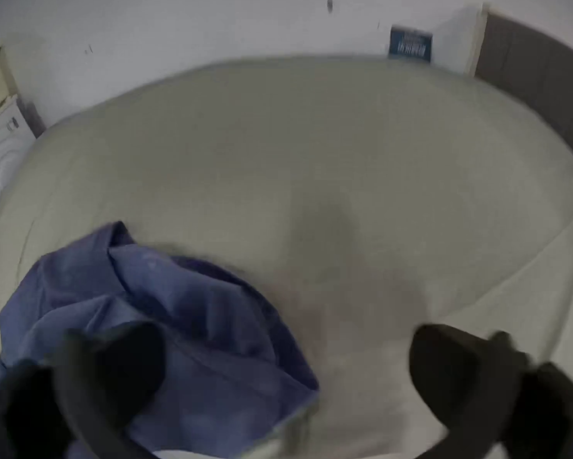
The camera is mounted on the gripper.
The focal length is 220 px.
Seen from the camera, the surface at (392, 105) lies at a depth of 29 cm.
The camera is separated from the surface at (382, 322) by 13 cm.
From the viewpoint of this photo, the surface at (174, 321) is 10 cm away.
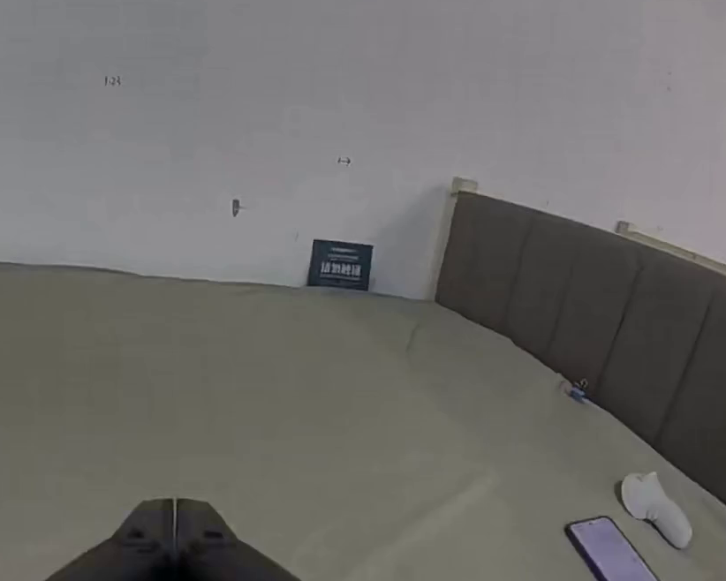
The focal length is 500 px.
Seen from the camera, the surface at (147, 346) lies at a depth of 75 cm.
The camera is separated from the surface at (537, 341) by 102 cm.
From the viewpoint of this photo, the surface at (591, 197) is 169 cm away.
